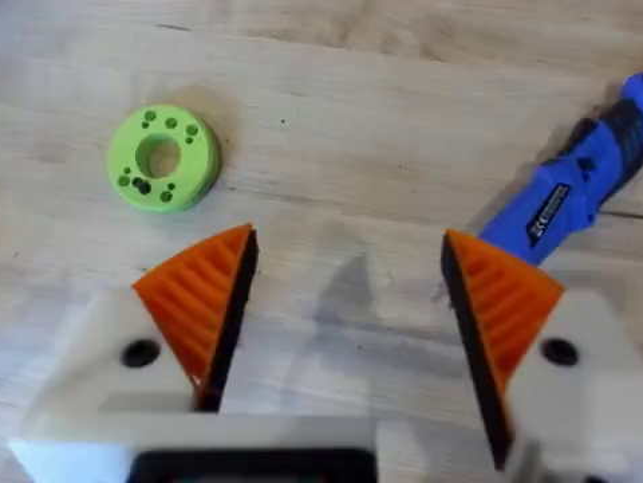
Query: From the camera's point of view, which is nearer: the surface at (23, 230) or the blue pen-shaped screwdriver at (582, 175)?
Result: Going with the blue pen-shaped screwdriver at (582, 175).
Query: From the camera's point of view, which is nearer: the surface at (308, 192) or the surface at (579, 141)?
Result: Going with the surface at (579, 141).
Query: Estimate, in the real 3D scene, the distance from the surface at (23, 230) to the blue pen-shaped screwdriver at (582, 175).
Result: I'd say 44.9 cm.
Query: Could you tell me how far apart the surface at (472, 157) and the surface at (308, 192) really are?
Result: It's about 13.5 cm.
Query: Checking: how far is the surface at (390, 321) from the surface at (579, 141)?
Result: Roughly 19.3 cm.
Query: how far between the surface at (397, 279) and the surface at (398, 447)
Result: Estimated: 12.7 cm.
